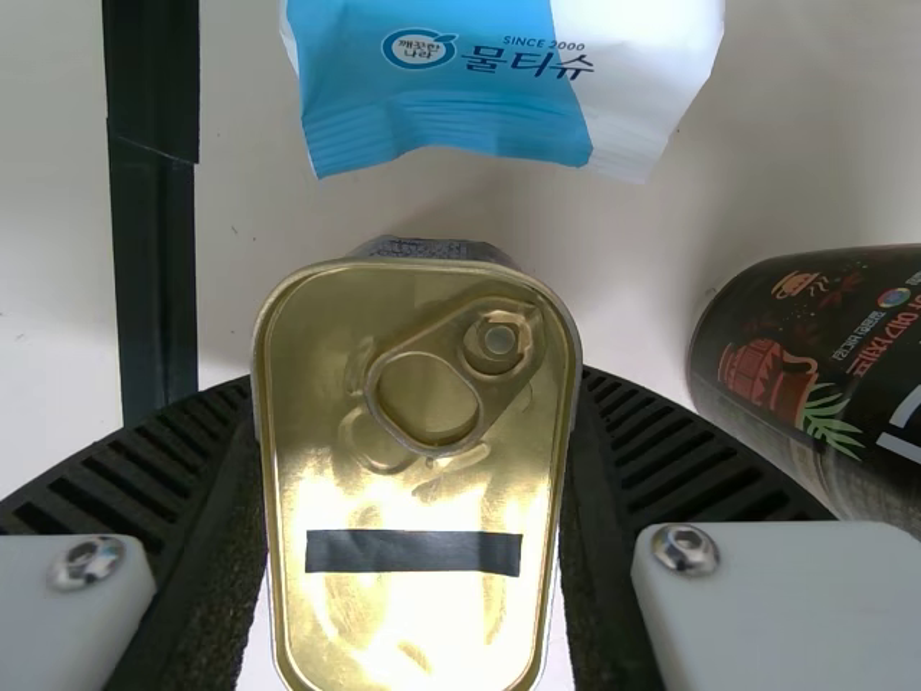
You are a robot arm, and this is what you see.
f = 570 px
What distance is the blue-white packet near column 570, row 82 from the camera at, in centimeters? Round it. 11 cm.
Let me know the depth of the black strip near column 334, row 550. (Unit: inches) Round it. 4 in.
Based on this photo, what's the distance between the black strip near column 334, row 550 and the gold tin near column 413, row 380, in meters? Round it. 0.03 m.
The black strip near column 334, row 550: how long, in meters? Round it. 0.04 m.
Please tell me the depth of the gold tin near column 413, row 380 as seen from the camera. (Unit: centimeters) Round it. 9 cm.
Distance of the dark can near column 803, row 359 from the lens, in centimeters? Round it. 12 cm.
